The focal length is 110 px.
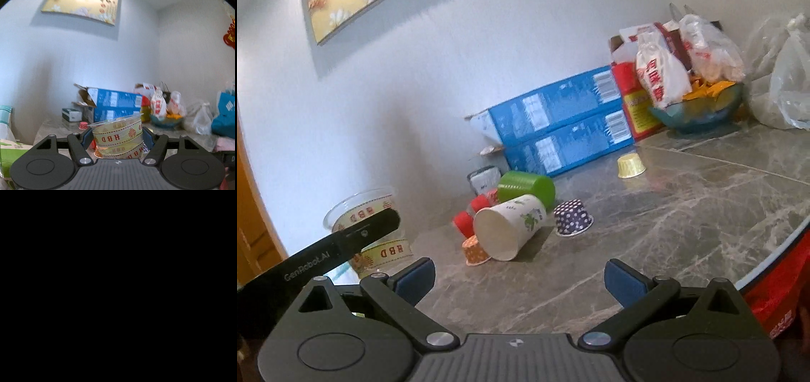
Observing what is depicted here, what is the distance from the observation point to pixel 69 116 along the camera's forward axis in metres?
0.604

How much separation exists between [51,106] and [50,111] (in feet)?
0.113

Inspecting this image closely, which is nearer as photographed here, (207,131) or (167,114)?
(207,131)

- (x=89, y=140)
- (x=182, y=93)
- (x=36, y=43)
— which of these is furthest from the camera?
(x=182, y=93)

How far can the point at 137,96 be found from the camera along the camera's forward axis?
0.707m

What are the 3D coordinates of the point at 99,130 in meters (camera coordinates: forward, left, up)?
(0.124, 0.021, -0.031)

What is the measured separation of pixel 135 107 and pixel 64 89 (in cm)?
51.1

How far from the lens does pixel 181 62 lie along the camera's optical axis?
3.170 ft

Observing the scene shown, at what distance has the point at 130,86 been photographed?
100.9 centimetres

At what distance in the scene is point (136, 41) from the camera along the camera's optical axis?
3.290ft

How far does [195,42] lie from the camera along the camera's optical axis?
787 millimetres

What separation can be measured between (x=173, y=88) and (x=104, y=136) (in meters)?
1.150

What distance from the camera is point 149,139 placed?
0.110 meters

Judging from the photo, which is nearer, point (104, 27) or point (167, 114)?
point (167, 114)

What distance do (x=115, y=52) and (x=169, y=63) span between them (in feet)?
2.153

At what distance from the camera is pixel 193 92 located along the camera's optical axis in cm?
87.1

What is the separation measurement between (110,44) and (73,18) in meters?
0.412

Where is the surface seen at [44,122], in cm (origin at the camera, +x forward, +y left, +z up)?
(50.6, 40.4, -10.6)

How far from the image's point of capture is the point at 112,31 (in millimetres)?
855

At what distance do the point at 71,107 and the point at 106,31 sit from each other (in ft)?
2.363

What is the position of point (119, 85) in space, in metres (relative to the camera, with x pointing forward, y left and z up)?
(0.948, -0.014, 0.159)

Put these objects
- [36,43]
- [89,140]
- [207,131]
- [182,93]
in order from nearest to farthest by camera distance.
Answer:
1. [89,140]
2. [207,131]
3. [36,43]
4. [182,93]

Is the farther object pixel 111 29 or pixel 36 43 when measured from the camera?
pixel 111 29
